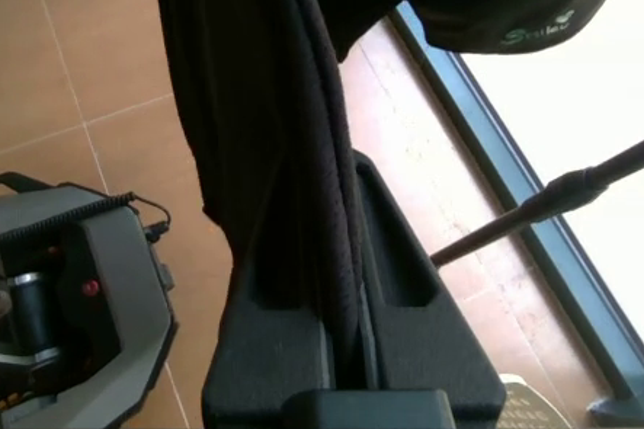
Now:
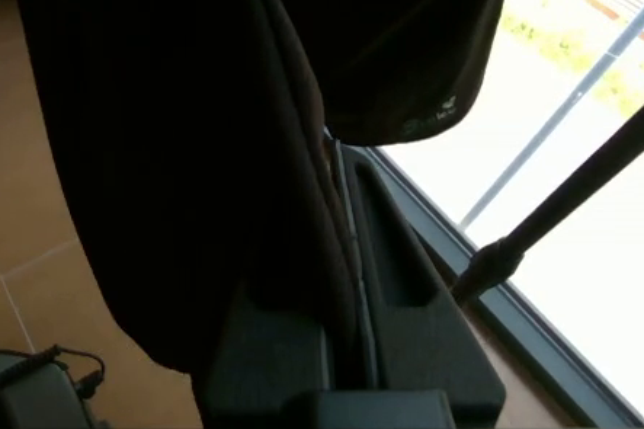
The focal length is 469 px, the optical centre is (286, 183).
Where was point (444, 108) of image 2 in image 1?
[557, 22]
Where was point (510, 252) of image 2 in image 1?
[595, 182]
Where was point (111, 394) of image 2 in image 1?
[175, 239]
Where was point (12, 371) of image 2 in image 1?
[93, 207]
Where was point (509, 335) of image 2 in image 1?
[553, 268]
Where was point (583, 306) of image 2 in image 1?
[639, 256]
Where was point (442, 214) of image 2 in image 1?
[516, 139]
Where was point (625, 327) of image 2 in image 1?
out of view
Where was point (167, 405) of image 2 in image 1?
[219, 262]
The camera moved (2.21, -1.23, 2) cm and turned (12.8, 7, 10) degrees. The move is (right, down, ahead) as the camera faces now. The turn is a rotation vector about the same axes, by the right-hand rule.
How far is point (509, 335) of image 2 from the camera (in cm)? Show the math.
Same point in image 1: (553, 268)
Lens distortion: small
Without the rotation = (553, 268) rotated by (-12.8, -7, -10) degrees = (513, 329)
Shift in y = 329 - 335 = -6 px, too small to triangulate
Depth: about 115.8 cm
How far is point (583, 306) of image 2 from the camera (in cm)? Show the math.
Same point in image 1: (639, 256)
Lens distortion: small
Without the rotation = (639, 256) rotated by (-12.8, -7, -10) degrees = (585, 301)
Shift in y = 301 - 306 = -5 px, too small to triangulate
Depth: about 116.8 cm
